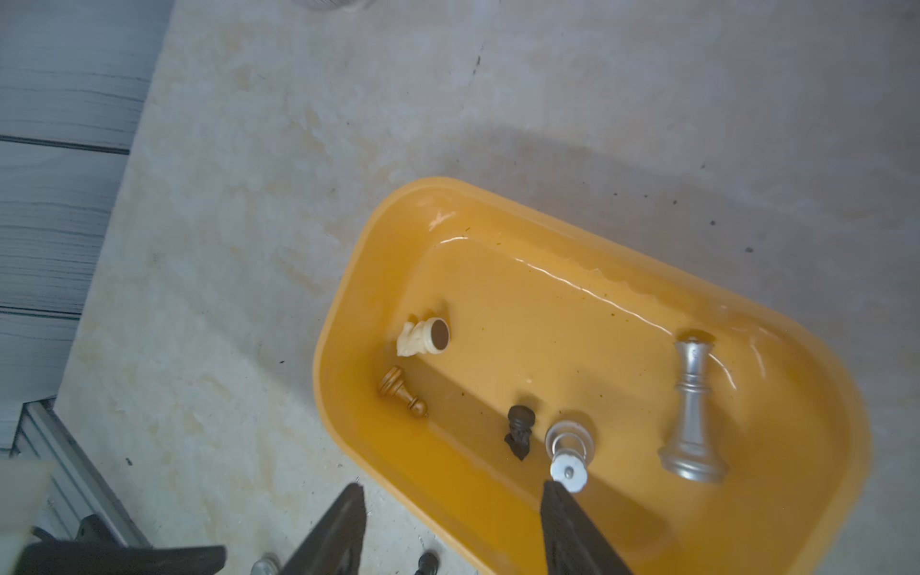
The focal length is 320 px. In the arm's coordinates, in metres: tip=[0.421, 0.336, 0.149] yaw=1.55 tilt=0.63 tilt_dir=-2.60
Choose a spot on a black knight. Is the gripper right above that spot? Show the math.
Black knight: pixel (520, 431)
Spot straight below the gripper: (527, 392)
Offset right in the picture ≈ -0.003 m
Offset up in the picture ≈ -0.021 m
Picture right, in the arm's axes = (cos(yaw), sin(yaw)) = (cos(1.55), sin(1.55)) = (0.021, 1.000)
Picture up, in the arm's axes = (-sin(yaw), cos(yaw)) = (-1.000, 0.021)
Move = offset right × picture right + offset up × picture up = -0.003 × (0.021, 1.000) + (-0.021) × (-1.000, 0.021) = (0.021, -0.003) m
Goal = tip + move = (0.421, 0.336) + (0.021, -0.003) = (0.442, 0.333) m
Length of the move = √(0.021² + (-0.003)²) = 0.021 m
Lined up (within 0.02 m)? 0.021 ≥ 0.02, so no
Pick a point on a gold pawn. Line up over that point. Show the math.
Gold pawn: pixel (399, 390)
Spot straight below the gripper: (527, 392)
Offset right in the picture ≈ -0.092 m
Offset up in the picture ≈ -0.004 m
Picture right, in the arm's axes = (cos(yaw), sin(yaw)) = (cos(1.55), sin(1.55)) = (0.021, 1.000)
Picture up, in the arm's axes = (-sin(yaw), cos(yaw)) = (-1.000, 0.021)
Move = offset right × picture right + offset up × picture up = -0.092 × (0.021, 1.000) + (-0.004) × (-1.000, 0.021) = (0.002, -0.092) m
Goal = tip + move = (0.421, 0.336) + (0.002, -0.092) = (0.423, 0.244) m
Length of the move = √(0.002² + (-0.092)²) = 0.092 m
Lined up to begin with (within 0.02 m)? 0.092 ≥ 0.02, so no
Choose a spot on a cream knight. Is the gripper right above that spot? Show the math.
Cream knight: pixel (422, 338)
Spot straight below the gripper: (527, 392)
Offset right in the picture ≈ -0.069 m
Offset up in the picture ≈ 0.034 m
Picture right, in the arm's axes = (cos(yaw), sin(yaw)) = (cos(1.55), sin(1.55)) = (0.021, 1.000)
Picture up, in the arm's axes = (-sin(yaw), cos(yaw)) = (-1.000, 0.021)
Move = offset right × picture right + offset up × picture up = -0.069 × (0.021, 1.000) + 0.034 × (-1.000, 0.021) = (-0.035, -0.068) m
Goal = tip + move = (0.421, 0.336) + (-0.035, -0.068) = (0.386, 0.268) m
Length of the move = √((-0.035)² + (-0.068)²) = 0.076 m
Lined up (within 0.02 m)? 0.076 ≥ 0.02, so no
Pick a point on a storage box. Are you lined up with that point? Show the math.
Storage box: pixel (497, 234)
Spot straight below the gripper: (527, 392)
Offset right in the picture ≈ -0.019 m
Offset up in the picture ≈ 0.103 m
Picture right, in the arm's axes = (cos(yaw), sin(yaw)) = (cos(1.55), sin(1.55)) = (0.021, 1.000)
Picture up, in the arm's axes = (-sin(yaw), cos(yaw)) = (-1.000, 0.021)
Move = offset right × picture right + offset up × picture up = -0.019 × (0.021, 1.000) + 0.103 × (-1.000, 0.021) = (-0.103, -0.017) m
Goal = tip + move = (0.421, 0.336) + (-0.103, -0.017) = (0.318, 0.319) m
Length of the move = √((-0.103)² + (-0.017)²) = 0.104 m
Lined up (within 0.02 m)? 0.104 ≥ 0.02, so no
